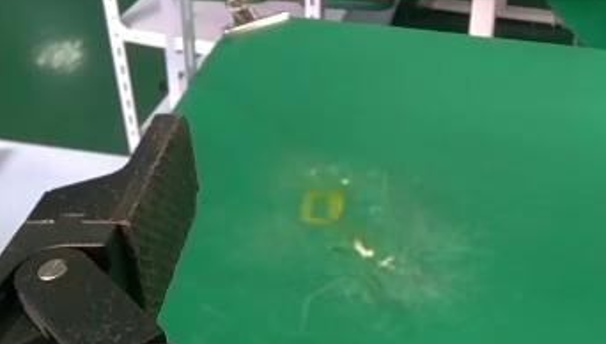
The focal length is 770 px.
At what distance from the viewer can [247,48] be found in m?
0.781

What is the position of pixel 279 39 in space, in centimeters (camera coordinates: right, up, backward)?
(-2.3, 13.7, -79.4)

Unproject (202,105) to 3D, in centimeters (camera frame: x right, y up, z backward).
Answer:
(-8.8, 6.1, -70.7)

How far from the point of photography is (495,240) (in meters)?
0.578

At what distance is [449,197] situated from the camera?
2.014ft

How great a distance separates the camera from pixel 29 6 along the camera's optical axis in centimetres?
253.6

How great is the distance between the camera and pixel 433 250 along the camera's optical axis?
1.879ft

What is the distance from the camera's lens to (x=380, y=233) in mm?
586

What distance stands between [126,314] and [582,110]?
2.186ft

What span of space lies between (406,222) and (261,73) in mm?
236

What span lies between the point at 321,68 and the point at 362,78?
0.043 metres

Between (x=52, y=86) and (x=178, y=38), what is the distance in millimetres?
1506

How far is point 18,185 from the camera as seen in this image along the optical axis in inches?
31.92

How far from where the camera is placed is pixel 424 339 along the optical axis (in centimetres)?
51.4

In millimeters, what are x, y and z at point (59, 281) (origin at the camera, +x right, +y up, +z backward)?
(-32, -14, -110)

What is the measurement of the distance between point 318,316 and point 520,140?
0.849ft

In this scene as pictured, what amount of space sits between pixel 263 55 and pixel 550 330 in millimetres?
397

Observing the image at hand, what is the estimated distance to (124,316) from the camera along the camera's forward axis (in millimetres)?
103
